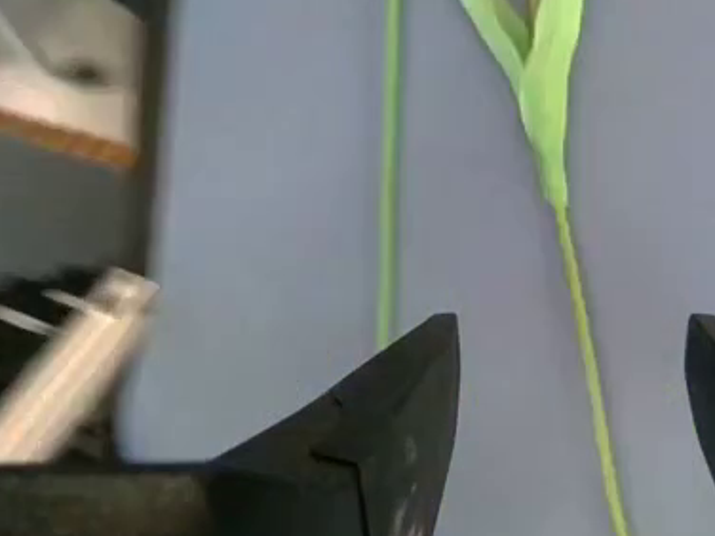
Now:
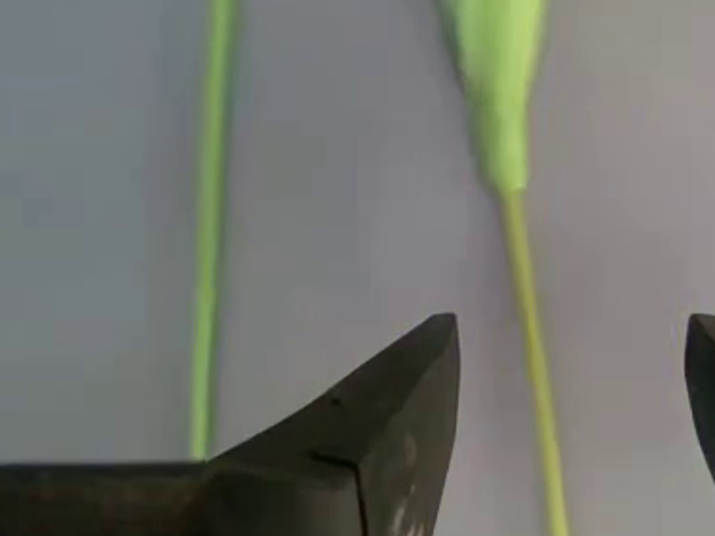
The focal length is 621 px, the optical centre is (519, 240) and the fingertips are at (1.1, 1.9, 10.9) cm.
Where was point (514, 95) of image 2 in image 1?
[555, 146]
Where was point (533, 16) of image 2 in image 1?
[563, 96]
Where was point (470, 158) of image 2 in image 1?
[535, 189]
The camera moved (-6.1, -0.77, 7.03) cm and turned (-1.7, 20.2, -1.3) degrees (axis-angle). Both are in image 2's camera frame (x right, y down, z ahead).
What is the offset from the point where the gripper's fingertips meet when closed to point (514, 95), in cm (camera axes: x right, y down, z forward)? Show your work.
Match in image 1: (555, 146)
Lens distortion: small
With the camera's turn undone = (555, 146) rotated by (1.7, -20.2, 1.3) degrees = (333, 121)
Disparity in x = 333 - 514 = -181 px
Pixels from centre = 333 - 519 = -186 px
Depth = (focal length * move right - pixels from centre * move ahead) / disparity = (621 * (-6.1) - (-186) * 7.03) / (-181) = (-3788.1 - (-1307.58)) / (-181) = -2480.52 / (-181) = 13.7 cm
Right of the camera = (x - centre x) * depth / focal length = (514 - 519) * 13.7 / 621 = -0.1 cm
Down from the camera = (y - centre y) * depth / focal length = (95 - 240) * 13.7 / 621 = -3.2 cm
Offset = (right, down, depth) - fingertips = (-0.1, -3.2, 13.7) - (1.1, 1.9, 10.9) = (-1.2, -5.1, 2.8) cm
Between the fingers? no
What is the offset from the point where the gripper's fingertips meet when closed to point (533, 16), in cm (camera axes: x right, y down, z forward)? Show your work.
Match in image 1: (563, 96)
Lens distortion: small
With the camera's turn undone = (563, 96) rotated by (1.7, -20.2, 1.3) degrees = (342, 69)
Disparity in x = 342 - 533 = -191 px
Pixels from centre = 342 - 519 = -177 px
Depth = (focal length * move right - pixels from centre * move ahead) / disparity = (621 * (-6.1) - (-177) * 7.03) / (-191) = (-3788.1 - (-1244.31)) / (-191) = -2543.79 / (-191) = 13.3 cm
Right of the camera = (x - centre x) * depth / focal length = (533 - 519) * 13.3 / 621 = 0.3 cm
Down from the camera = (y - centre y) * depth / focal length = (16 - 240) * 13.3 / 621 = -4.8 cm
Offset = (right, down, depth) - fingertips = (0.3, -4.8, 13.3) - (1.1, 1.9, 10.9) = (-0.8, -6.7, 2.4) cm
Between the fingers? no
